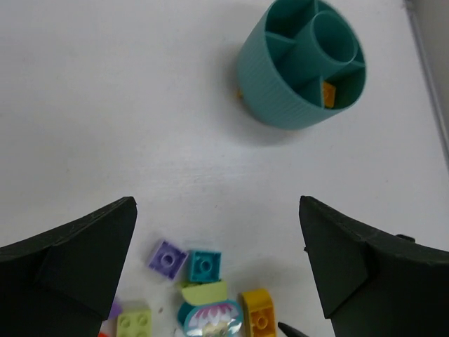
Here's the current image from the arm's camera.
[request] Jaw opening for the light green slope?
[reply] 0.019 m
[request] How much distance separates the camera from the light green slope?
A: 0.453 m
B: 0.280 m
[reply] B
[request] How long is the light green slope from one end to the other?
A: 0.033 m
B: 0.016 m
C: 0.047 m
D: 0.023 m
[reply] C
